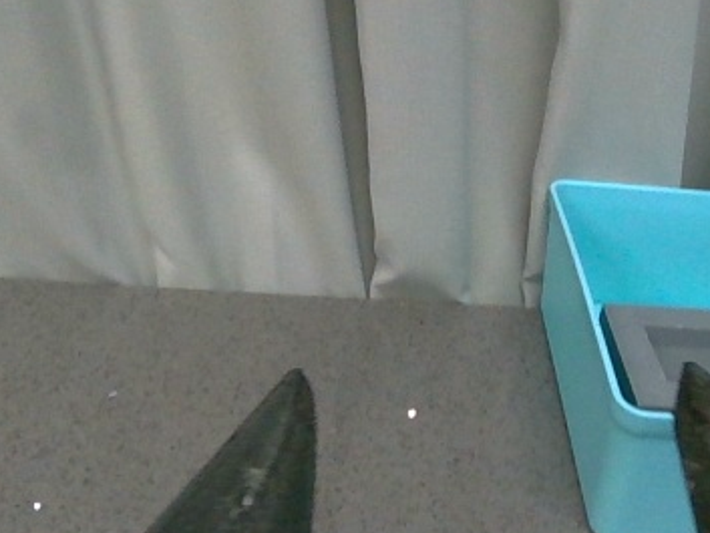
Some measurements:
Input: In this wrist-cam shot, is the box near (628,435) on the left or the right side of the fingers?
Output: right
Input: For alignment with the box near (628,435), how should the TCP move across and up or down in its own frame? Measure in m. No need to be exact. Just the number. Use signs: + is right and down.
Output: 0.09, 0.20
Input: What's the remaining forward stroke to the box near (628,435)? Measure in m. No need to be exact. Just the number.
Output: 0.20
